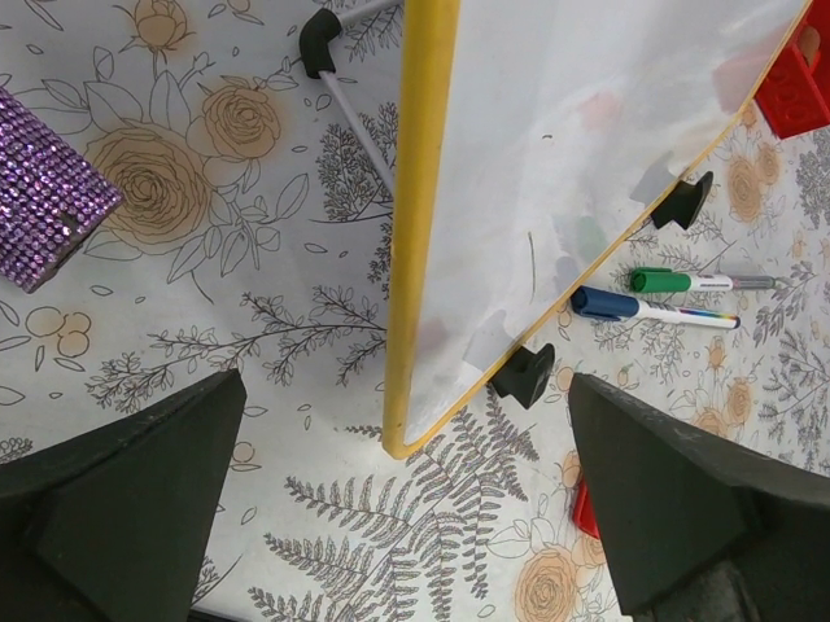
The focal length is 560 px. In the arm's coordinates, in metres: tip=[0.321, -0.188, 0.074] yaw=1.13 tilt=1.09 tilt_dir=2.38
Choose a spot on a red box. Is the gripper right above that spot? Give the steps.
Red box: at (799, 91)
Spot straight below the gripper: (403, 387)
Gap right in the image: about 0.323 m
Gap up in the image: about 0.198 m
Image right, in the arm's axes = (cos(yaw), sin(yaw)) = (cos(1.13), sin(1.13)) = (0.427, 0.904)
Image up, in the arm's axes = (-sin(yaw), cos(yaw)) = (-0.904, 0.427)
Move = gap right * image right + gap up * image up = 0.323 * (0.427, 0.904) + 0.198 * (-0.904, 0.427) = (-0.041, 0.377) m
Target = tip + move = (0.321, -0.188) + (-0.041, 0.377) = (0.280, 0.189) m
Length of the move = sqrt((-0.041)^2 + 0.377^2) = 0.379 m
Lined up (within 0.02 m)? 0.379 >= 0.02, so no
